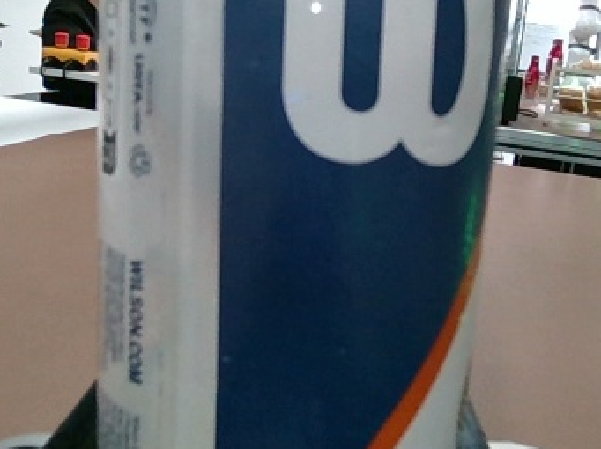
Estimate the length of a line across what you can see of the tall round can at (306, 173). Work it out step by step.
Physical size ≈ 5.4 cm
Edges: (99, 173), (490, 173)
Apparent size = 490 - 99 = 391 px
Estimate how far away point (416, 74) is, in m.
0.08
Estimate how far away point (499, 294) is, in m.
0.53
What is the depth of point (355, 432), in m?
0.09
